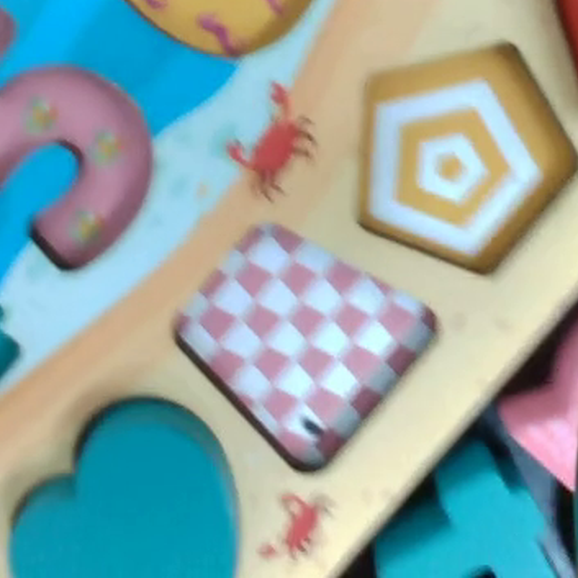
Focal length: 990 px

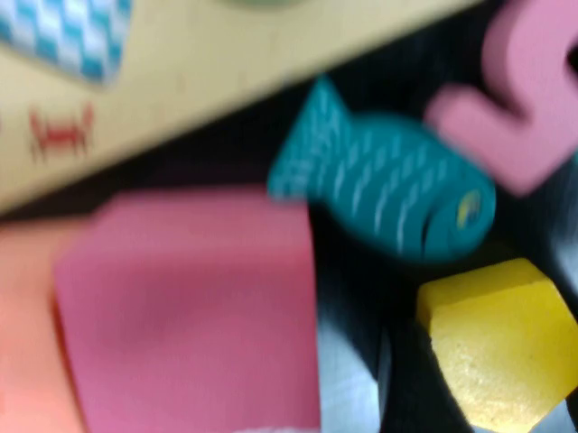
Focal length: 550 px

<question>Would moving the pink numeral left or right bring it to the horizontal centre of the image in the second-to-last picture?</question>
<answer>Right</answer>
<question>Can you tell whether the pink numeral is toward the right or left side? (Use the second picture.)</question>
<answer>Right</answer>
